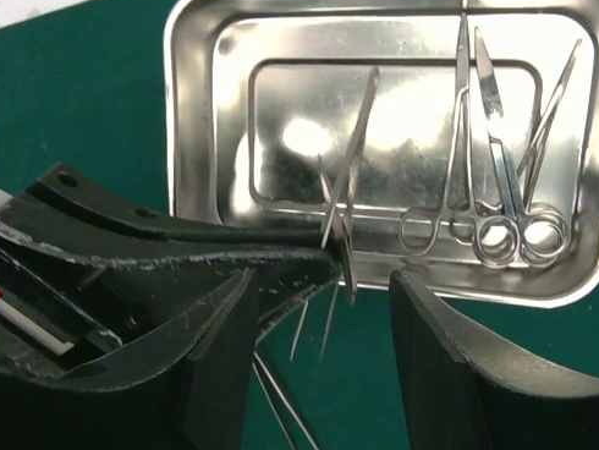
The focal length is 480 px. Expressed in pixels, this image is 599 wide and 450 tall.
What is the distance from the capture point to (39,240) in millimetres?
166

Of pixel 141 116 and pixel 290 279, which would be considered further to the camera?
pixel 141 116

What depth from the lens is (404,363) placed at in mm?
124

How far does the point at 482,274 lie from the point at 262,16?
20.5 cm

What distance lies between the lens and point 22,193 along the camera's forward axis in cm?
17.9

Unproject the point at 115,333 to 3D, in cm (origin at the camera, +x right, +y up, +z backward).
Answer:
(-6.7, -4.0, -18.0)

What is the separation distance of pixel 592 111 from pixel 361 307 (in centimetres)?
17.7

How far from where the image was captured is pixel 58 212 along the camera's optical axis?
181 mm

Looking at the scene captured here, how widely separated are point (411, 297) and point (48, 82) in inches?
13.17

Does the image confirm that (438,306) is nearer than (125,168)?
Yes

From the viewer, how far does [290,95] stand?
300 mm

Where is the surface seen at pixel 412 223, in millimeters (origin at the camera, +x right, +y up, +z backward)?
(70, 1, -292)

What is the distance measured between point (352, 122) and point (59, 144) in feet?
0.713

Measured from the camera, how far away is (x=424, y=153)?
0.282m

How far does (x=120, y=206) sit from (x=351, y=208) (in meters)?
0.147

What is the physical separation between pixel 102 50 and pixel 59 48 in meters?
0.035

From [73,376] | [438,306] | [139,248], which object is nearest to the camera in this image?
[73,376]

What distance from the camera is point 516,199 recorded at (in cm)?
26.9

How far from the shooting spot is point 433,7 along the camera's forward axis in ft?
0.859

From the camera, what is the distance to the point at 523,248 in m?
0.273

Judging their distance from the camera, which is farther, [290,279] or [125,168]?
[125,168]

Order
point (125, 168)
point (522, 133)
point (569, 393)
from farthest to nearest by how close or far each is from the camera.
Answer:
point (125, 168), point (522, 133), point (569, 393)

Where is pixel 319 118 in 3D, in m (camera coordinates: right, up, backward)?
(0.013, 0.066, -0.297)
